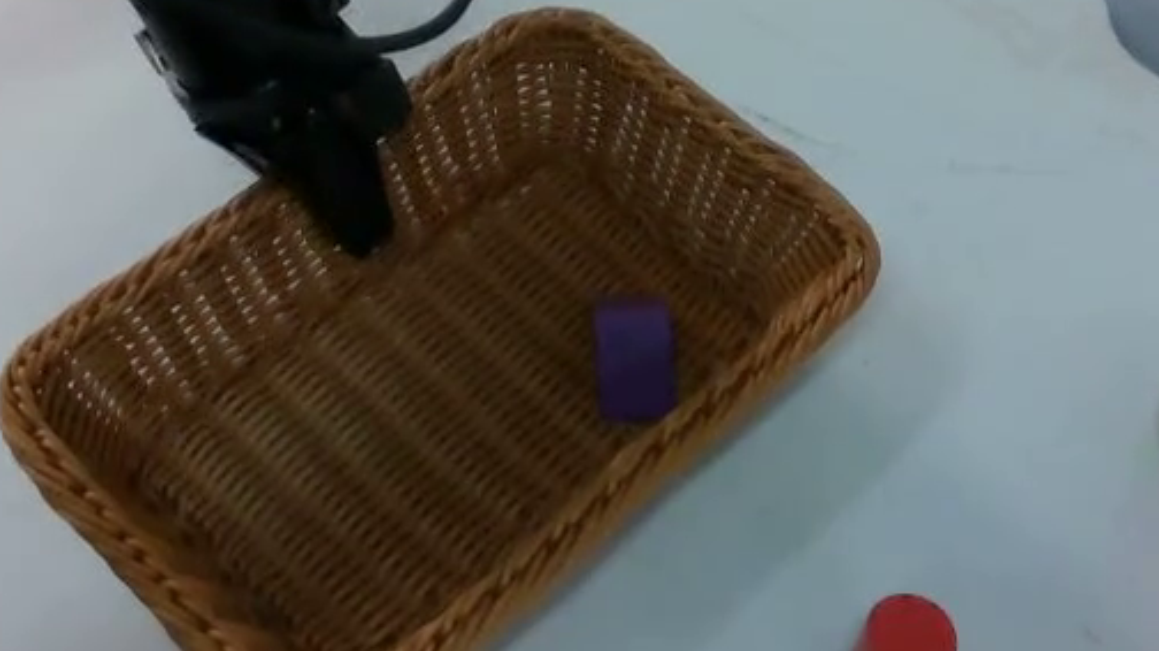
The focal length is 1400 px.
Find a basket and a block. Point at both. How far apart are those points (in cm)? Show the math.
Basket: at (785, 258), depth ~ 56.3 cm
Block: at (628, 360), depth ~ 54.2 cm
Difference in the image plane ~ 7.6 cm
Depth difference = 56.3 - 54.2 = 2.1 cm
Distance = sqrt(difference in the image plane**2 + depth difference**2) = sqrt(7.6**2 + 2.1**2) = 7.9 cm
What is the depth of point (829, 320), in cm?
51.6
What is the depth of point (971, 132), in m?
0.654
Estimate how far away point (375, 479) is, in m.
0.539
